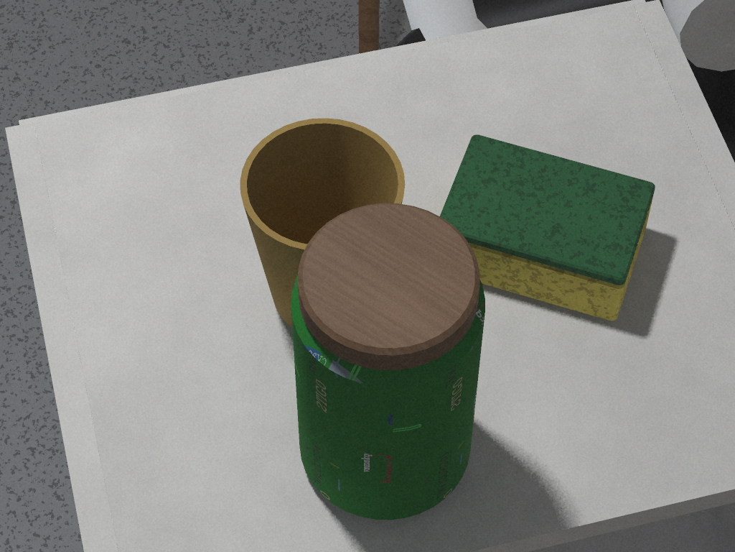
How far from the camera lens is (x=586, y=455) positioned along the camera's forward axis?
81.4cm

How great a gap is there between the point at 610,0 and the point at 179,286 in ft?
1.601

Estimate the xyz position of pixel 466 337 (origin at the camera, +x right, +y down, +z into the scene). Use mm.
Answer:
(39, 24, 701)

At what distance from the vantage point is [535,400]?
83.0 cm

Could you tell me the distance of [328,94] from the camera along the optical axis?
3.050ft

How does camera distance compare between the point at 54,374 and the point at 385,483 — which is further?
the point at 54,374

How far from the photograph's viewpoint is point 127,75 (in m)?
2.617

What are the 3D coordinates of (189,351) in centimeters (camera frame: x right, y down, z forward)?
(-8.4, 3.5, 84.4)

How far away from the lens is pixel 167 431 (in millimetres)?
820

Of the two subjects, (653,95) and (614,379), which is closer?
(614,379)

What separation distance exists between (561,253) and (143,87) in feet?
6.040

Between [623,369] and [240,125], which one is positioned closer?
[623,369]

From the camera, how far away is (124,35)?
2659 mm

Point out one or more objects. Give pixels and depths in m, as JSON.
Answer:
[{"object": "sponge", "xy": [549, 225], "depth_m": 0.838}]

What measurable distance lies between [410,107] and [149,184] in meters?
0.139

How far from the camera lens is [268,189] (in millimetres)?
819

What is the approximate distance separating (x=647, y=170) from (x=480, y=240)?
117 millimetres

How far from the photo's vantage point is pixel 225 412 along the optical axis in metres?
0.826
